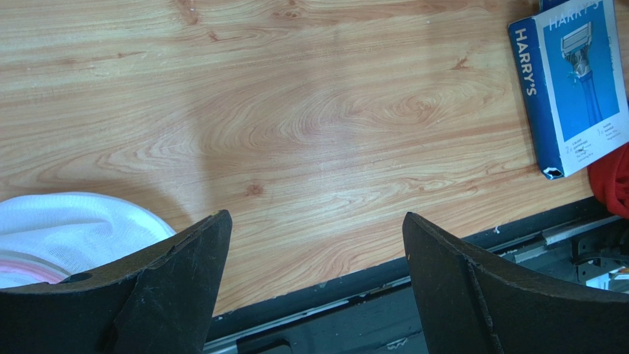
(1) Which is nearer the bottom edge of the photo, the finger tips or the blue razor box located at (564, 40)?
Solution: The finger tips.
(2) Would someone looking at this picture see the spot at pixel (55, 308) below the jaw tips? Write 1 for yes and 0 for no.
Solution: 1.
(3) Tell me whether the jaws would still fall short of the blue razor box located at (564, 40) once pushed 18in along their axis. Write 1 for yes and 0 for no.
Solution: 0
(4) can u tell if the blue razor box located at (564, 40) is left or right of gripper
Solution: Right.
